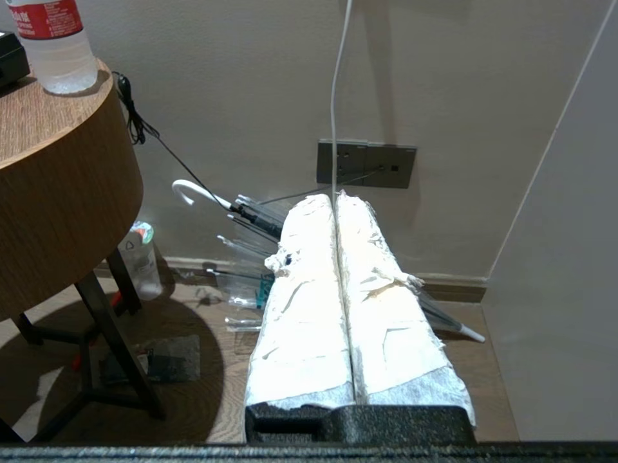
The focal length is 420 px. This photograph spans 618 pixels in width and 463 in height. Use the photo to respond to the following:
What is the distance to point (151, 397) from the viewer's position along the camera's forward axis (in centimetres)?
71.2

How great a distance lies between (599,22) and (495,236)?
0.425m

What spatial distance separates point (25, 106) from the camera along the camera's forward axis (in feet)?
1.473

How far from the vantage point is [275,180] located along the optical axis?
0.823 meters

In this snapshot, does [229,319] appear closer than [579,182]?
No

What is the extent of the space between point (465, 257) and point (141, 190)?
70.3 cm

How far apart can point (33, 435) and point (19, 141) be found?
653 millimetres

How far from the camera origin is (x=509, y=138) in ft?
2.396

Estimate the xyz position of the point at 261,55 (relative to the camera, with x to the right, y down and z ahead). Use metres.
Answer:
(-0.077, -0.279, 0.653)

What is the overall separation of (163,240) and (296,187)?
36.5 centimetres

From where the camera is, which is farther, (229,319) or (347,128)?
(229,319)

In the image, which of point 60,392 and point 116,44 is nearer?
point 116,44

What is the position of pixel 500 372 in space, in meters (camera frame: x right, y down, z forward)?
(0.405, 0.300, 0.888)

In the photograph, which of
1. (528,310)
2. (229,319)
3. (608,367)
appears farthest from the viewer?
(229,319)

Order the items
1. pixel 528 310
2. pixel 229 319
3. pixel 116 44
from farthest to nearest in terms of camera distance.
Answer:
1. pixel 229 319
2. pixel 528 310
3. pixel 116 44

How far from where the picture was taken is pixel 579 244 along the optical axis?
628 mm

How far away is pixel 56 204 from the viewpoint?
399 mm

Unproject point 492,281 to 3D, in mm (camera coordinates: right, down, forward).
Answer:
(415, 115, 956)

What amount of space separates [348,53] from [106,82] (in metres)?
0.355

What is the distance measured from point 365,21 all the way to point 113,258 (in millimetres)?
653

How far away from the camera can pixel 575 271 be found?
63.2cm

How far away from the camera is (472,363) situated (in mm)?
906

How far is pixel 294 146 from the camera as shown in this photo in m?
0.765
